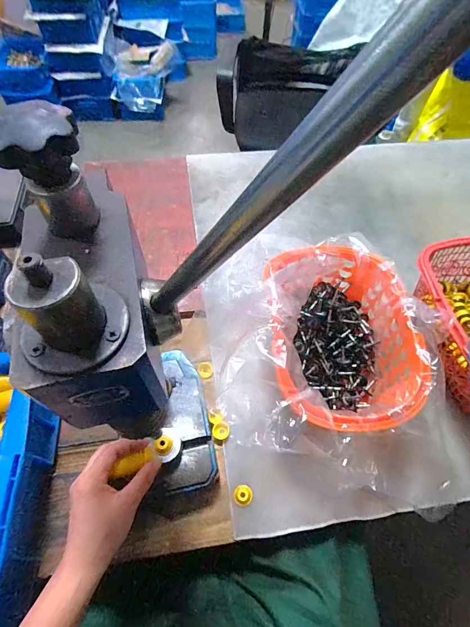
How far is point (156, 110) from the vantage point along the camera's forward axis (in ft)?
5.88

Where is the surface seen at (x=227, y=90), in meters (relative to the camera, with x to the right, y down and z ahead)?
(-0.023, -0.720, 1.113)

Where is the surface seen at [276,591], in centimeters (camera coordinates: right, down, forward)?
(5.4, 35.6, 44.1)

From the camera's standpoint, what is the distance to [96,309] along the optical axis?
7.13 inches

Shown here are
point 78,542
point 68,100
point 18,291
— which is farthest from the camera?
point 68,100

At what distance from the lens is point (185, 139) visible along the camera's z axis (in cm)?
181.9

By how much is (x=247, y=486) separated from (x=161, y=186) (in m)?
0.62

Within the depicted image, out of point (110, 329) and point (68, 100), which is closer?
point (110, 329)

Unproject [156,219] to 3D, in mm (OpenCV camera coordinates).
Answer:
(-163, -195, 711)

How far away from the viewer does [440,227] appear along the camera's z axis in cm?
74.3

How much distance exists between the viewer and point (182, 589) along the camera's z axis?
17.85 inches

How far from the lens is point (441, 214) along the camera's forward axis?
76.0 centimetres

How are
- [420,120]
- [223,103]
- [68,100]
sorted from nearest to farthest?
1. [223,103]
2. [420,120]
3. [68,100]

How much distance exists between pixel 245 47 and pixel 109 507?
1.42 m

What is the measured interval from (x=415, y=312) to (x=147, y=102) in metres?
1.86

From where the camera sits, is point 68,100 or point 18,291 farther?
point 68,100

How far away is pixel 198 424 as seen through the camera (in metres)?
0.47

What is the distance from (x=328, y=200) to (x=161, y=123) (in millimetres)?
1454

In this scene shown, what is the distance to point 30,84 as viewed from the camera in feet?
5.16

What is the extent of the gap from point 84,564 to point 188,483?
14.4 centimetres

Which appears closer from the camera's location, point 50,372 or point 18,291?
point 18,291

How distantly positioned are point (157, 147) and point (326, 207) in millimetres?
1396

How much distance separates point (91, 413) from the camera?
9.45 inches
